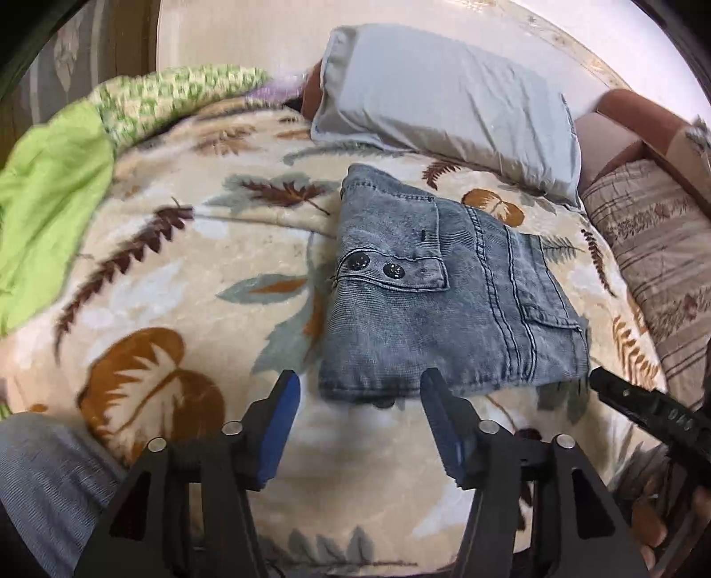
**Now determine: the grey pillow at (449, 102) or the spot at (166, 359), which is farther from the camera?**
the grey pillow at (449, 102)

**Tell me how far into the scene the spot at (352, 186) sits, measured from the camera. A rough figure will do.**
~247 mm

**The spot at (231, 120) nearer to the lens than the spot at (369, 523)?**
no

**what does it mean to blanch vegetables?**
Boil briefly, then chill in ice water

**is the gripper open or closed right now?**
The gripper is open.

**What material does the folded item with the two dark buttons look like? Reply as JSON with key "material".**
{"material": "denim"}

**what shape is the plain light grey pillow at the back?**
It's roughly rectangular.

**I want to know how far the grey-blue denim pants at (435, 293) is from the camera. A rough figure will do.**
~185 mm

